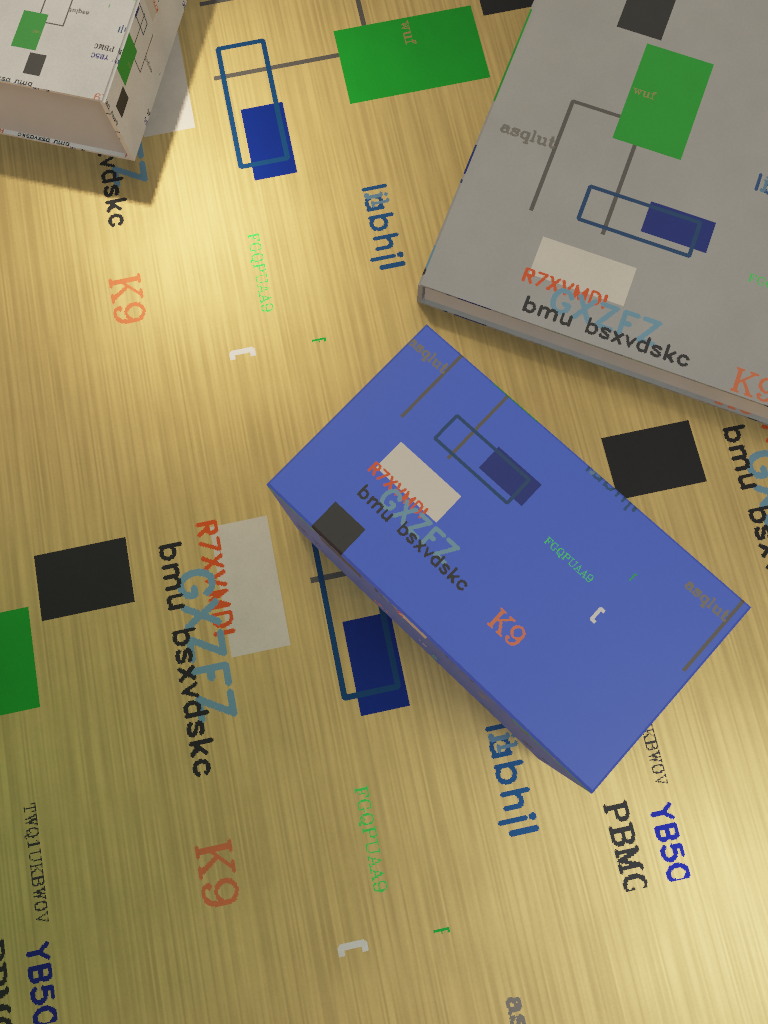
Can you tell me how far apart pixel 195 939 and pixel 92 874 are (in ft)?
0.14

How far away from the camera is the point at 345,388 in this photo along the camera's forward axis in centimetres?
30.6

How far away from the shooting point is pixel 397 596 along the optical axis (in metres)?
0.21

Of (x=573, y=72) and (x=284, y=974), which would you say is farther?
(x=573, y=72)

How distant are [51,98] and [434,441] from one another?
0.22m

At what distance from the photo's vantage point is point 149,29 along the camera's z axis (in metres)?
0.32

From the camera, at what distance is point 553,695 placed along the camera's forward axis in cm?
20.7

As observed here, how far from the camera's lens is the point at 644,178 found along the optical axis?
30.6 centimetres

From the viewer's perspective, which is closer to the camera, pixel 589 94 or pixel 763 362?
pixel 763 362

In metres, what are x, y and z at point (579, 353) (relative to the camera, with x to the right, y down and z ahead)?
(0.079, -0.064, 0.307)

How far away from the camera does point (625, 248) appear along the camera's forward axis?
0.985 feet

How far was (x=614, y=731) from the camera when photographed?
0.674ft

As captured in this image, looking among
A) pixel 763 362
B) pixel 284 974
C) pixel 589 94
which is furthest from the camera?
pixel 589 94

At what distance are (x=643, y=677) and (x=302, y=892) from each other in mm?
148

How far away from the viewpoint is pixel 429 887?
0.27 meters

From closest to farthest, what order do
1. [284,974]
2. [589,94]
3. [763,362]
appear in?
1. [284,974]
2. [763,362]
3. [589,94]

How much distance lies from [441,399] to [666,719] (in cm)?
15.1

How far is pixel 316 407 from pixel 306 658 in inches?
3.90

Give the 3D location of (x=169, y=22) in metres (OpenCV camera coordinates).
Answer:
(-0.094, -0.213, 0.331)

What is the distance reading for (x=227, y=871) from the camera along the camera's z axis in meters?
0.27

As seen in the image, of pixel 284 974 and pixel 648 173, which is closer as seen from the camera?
pixel 284 974

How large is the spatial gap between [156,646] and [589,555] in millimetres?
166

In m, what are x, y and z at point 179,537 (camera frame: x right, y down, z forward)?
(-0.080, 0.010, 0.295)
